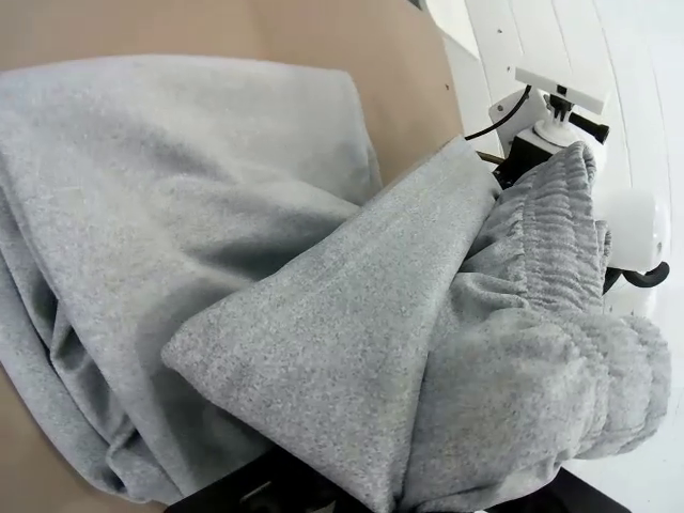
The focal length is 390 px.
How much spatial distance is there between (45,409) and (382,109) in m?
0.37

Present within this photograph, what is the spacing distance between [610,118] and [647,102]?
204 millimetres

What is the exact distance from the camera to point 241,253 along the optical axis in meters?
0.20

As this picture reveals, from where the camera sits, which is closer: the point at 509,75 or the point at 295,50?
the point at 295,50

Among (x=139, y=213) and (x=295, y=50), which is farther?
(x=295, y=50)

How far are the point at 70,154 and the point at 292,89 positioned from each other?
0.17 meters

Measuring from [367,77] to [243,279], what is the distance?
25.7 cm

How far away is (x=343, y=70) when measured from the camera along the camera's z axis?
12.42 inches

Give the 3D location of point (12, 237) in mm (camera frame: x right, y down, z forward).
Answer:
(-121, -9, 105)

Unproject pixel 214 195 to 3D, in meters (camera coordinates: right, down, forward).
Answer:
(-0.066, -0.034, 0.191)

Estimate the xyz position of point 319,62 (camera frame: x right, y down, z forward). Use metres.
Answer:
(-0.018, -0.159, 0.282)

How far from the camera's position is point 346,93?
1.028 ft

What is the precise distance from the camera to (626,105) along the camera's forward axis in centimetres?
123.3

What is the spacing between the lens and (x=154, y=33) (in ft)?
0.52

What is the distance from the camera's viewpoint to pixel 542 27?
125.2 cm

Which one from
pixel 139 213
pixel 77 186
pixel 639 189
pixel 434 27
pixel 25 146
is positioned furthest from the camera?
pixel 639 189

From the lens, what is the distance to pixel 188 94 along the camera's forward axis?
178 millimetres

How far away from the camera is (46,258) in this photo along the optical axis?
4.60 inches

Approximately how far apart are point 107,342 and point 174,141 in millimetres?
100

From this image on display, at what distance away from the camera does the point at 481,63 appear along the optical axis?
56.43 inches

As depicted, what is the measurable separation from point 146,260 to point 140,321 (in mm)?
27

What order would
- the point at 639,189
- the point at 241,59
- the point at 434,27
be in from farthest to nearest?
the point at 639,189 > the point at 434,27 > the point at 241,59
